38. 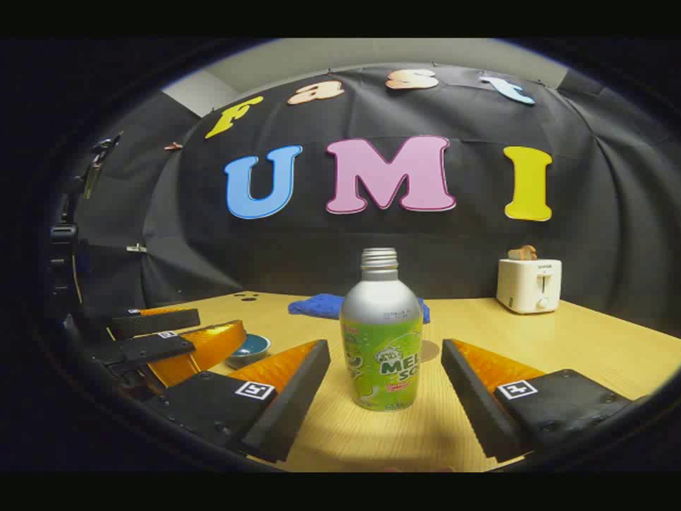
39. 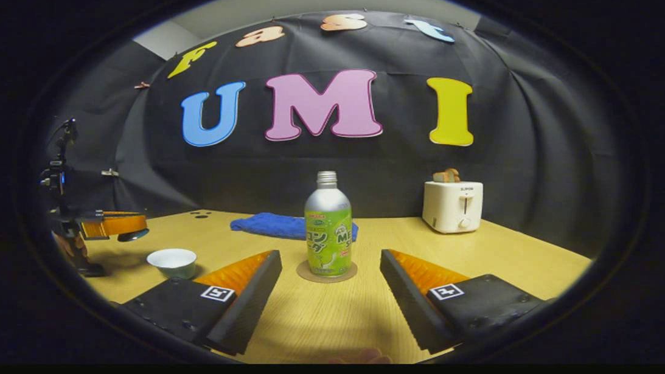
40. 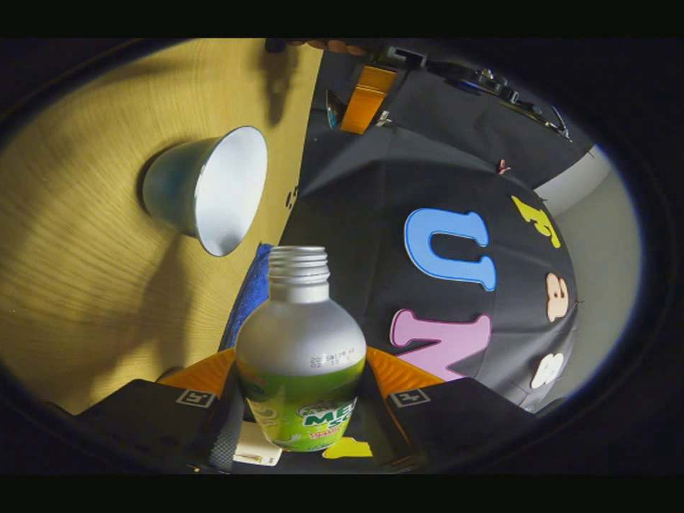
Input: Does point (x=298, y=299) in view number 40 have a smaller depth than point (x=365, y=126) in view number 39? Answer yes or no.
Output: Yes
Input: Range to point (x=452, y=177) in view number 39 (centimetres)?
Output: 52 centimetres
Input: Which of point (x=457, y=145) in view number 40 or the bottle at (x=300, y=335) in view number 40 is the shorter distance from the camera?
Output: The bottle at (x=300, y=335) in view number 40
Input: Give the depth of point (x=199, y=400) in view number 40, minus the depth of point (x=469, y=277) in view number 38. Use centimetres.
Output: -55 centimetres
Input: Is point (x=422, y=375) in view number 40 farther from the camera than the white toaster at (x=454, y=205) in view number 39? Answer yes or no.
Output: No
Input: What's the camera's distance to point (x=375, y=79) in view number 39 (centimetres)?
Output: 57 centimetres
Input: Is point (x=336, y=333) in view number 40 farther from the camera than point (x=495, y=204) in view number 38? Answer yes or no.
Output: No
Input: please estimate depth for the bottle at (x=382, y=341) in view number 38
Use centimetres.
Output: 17 centimetres
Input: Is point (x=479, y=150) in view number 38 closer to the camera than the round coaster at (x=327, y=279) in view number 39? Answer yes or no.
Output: No
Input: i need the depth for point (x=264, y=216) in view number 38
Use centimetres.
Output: 74 centimetres
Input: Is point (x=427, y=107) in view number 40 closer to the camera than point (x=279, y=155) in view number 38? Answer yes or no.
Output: Yes
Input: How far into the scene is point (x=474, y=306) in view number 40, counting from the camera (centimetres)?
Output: 57 centimetres
